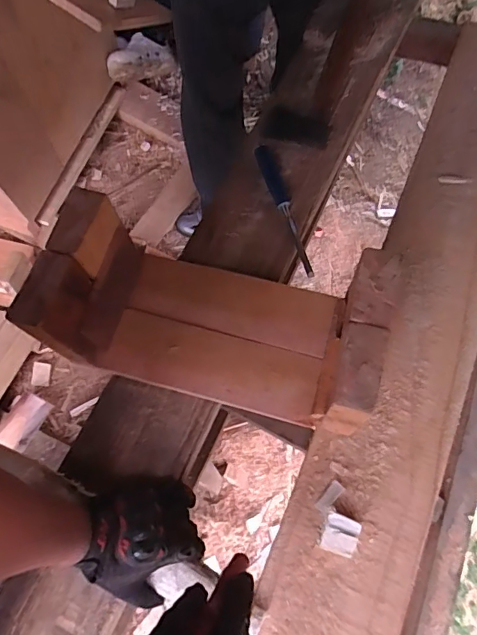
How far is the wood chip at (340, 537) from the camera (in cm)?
57.8
